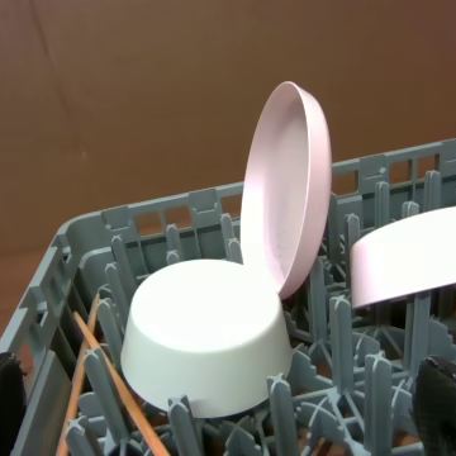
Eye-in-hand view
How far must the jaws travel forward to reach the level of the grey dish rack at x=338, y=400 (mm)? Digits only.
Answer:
135
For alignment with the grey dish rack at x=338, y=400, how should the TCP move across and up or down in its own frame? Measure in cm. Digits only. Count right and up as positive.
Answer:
[8.2, -15.5]
